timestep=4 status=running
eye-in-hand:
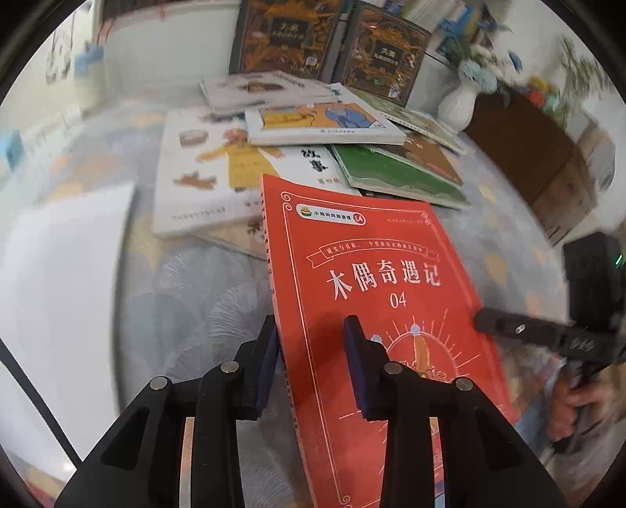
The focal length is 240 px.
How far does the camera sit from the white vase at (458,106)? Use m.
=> about 0.433 meters
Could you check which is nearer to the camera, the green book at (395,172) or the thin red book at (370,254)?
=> the thin red book
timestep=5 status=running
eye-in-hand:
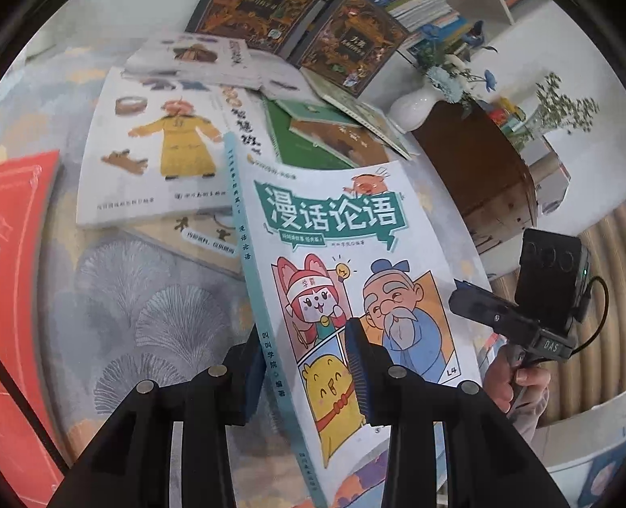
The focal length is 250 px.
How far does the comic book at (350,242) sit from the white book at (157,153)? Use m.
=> about 0.156 meters
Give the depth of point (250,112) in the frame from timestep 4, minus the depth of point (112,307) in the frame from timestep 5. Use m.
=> 0.135 meters
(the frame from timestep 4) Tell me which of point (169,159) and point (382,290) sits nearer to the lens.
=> point (382,290)
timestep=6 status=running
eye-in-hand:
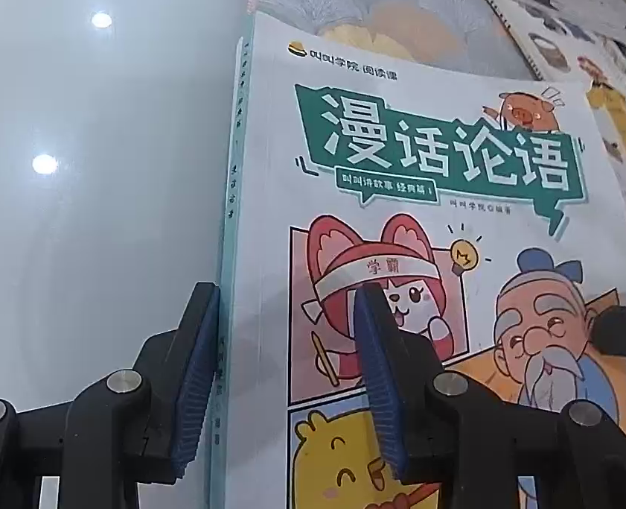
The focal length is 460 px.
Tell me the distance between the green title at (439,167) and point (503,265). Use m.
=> about 0.042 meters
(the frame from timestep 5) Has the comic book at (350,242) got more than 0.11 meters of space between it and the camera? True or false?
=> true
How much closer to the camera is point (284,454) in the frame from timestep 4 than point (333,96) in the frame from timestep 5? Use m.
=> 0.242 meters
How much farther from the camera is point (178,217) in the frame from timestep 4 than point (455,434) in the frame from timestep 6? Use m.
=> 0.073 meters
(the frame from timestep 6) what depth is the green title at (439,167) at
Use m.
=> about 0.160 meters
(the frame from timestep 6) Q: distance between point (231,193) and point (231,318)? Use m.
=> about 0.042 meters
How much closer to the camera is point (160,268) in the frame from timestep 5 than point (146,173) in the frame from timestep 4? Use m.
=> 0.046 meters
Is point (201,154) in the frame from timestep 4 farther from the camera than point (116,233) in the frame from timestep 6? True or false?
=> true
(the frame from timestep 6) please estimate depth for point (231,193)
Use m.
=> about 0.138 meters
